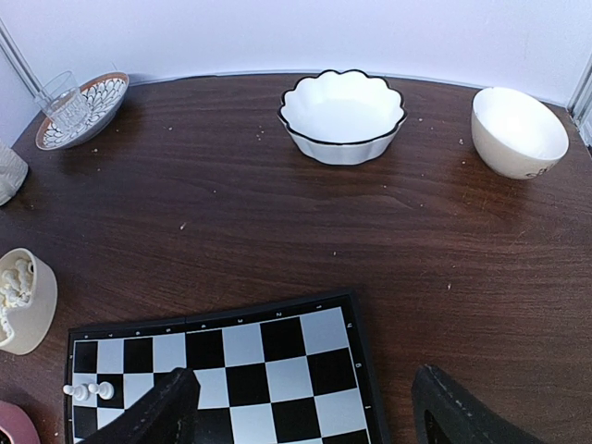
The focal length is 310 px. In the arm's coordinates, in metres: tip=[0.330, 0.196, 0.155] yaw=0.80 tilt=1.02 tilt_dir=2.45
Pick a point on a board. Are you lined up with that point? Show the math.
Board: at (282, 369)
Spot straight below the gripper: (328, 399)
Gap right in the picture ≈ -0.032 m
Gap up in the picture ≈ 0.023 m
Picture right, in the arm's axes = (cos(yaw), sin(yaw)) = (cos(0.80), sin(0.80)) = (0.697, 0.717)
Picture up, in the arm's axes = (-sin(yaw), cos(yaw)) = (-0.717, 0.697)
Move = gap right × picture right + gap up × picture up = -0.032 × (0.697, 0.717) + 0.023 × (-0.717, 0.697) = (-0.039, -0.007) m
Goal = tip + move = (0.330, 0.196) + (-0.039, -0.007) = (0.291, 0.189) m
Distance to move = √((-0.039)² + (-0.007)²) = 0.040 m
Lined up (within 0.02 m)? 0.040 ≥ 0.02, so no
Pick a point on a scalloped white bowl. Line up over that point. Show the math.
Scalloped white bowl: at (342, 119)
Spot straight below the gripper: (328, 399)
Gap right in the picture ≈ 0.033 m
Gap up in the picture ≈ 0.298 m
Picture right, in the arm's axes = (cos(yaw), sin(yaw)) = (cos(0.80), sin(0.80)) = (0.697, 0.717)
Picture up, in the arm's axes = (-sin(yaw), cos(yaw)) = (-0.717, 0.697)
Move = gap right × picture right + gap up × picture up = 0.033 × (0.697, 0.717) + 0.298 × (-0.717, 0.697) = (-0.191, 0.231) m
Goal = tip + move = (0.330, 0.196) + (-0.191, 0.231) = (0.139, 0.427) m
Distance to move = √((-0.191)² + 0.231²) = 0.300 m
Lined up before the move (within 0.02 m)? 0.300 ≥ 0.02, so no
